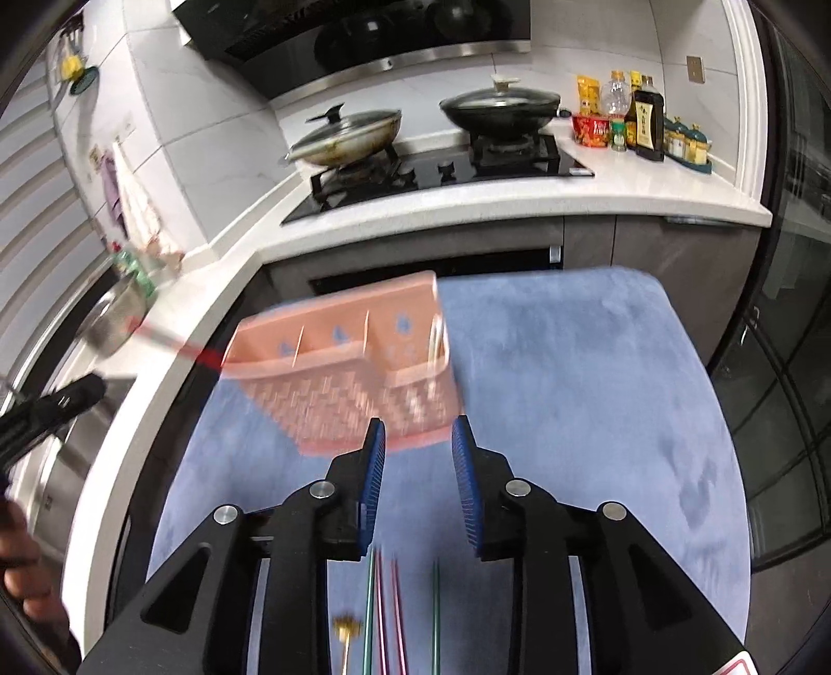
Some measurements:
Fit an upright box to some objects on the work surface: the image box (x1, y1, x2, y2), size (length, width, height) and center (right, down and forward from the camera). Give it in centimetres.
1. pink plastic basket: [223, 272, 460, 455], [18.9, 7.6, 14.7], [-6.0, 4.2, 29.1] cm

